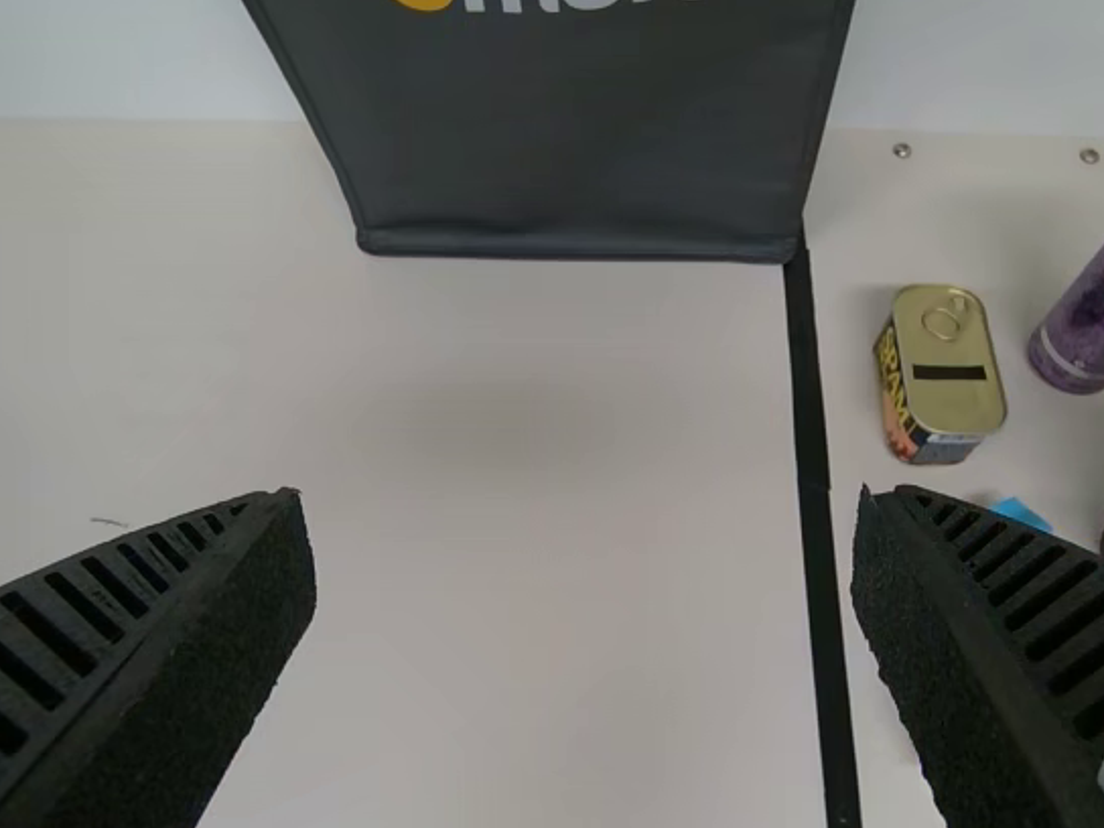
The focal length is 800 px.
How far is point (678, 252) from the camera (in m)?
0.53
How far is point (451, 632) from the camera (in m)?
0.43
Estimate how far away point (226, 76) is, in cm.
56.2
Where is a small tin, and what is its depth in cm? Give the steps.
Location: (944, 390)
Edge pixels: (929, 285), (950, 463)
Span in the image = √((950 − 929)² + (463 − 285)²) = 179 px
Real span ≈ 10.9 cm
Distance from the camera = focal length × real span / span in the image = 800 × 10.9 / 179 = 48.7 cm
